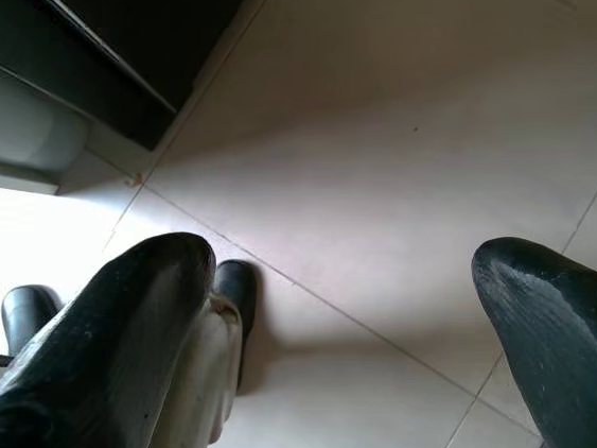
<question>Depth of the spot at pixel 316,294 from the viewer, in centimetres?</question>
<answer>62.0</answer>
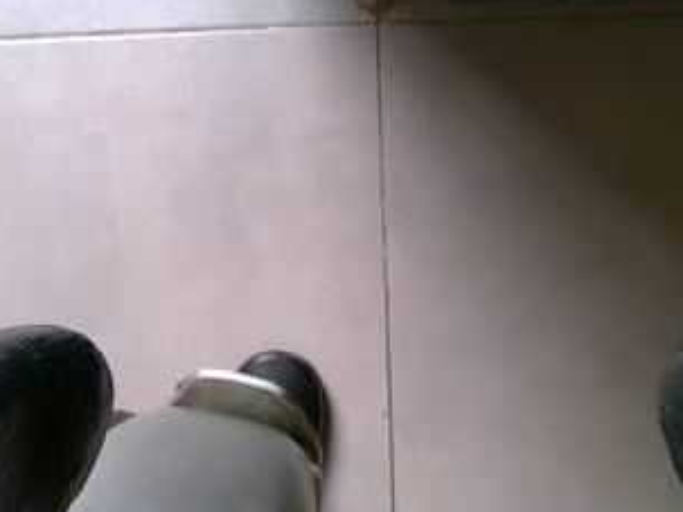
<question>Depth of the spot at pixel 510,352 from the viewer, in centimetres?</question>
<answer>63.1</answer>
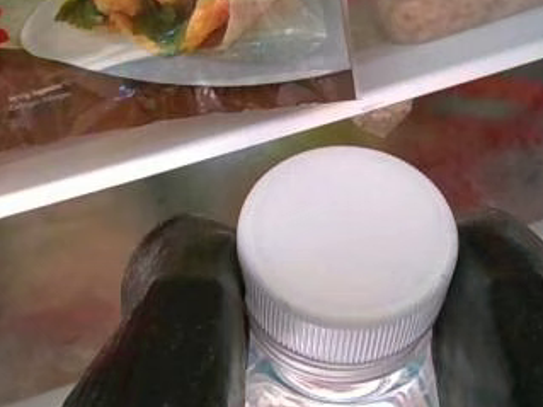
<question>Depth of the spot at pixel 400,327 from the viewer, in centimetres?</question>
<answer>8.4</answer>
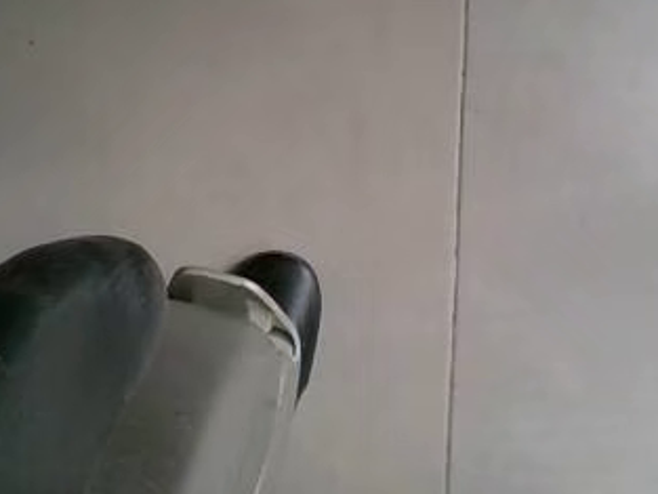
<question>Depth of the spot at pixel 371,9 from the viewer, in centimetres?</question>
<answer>62.2</answer>
